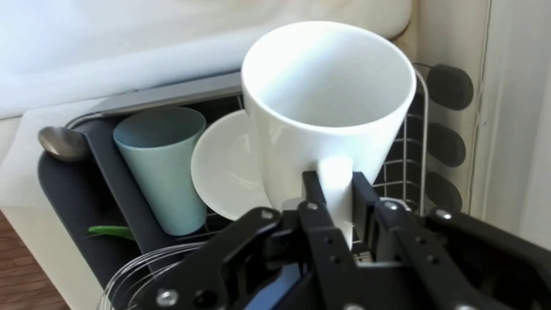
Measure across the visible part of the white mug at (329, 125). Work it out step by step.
True size ≈ 8.4 cm
Edge pixels: (242, 89), (388, 150)
Apparent size = √((388 − 242)² + (150 − 89)²) = 158 px
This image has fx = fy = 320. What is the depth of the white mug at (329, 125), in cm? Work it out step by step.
Distance from the camera = focal length × true size / apparent size = 320 × 8.4 / 158 = 17.0 cm
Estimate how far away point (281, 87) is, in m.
0.207
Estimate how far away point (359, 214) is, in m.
0.149
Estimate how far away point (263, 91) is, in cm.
19.2
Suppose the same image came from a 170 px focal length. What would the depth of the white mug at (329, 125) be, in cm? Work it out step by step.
Distance from the camera = focal length × true size / apparent size = 170 × 8.4 / 158 = 9.0 cm
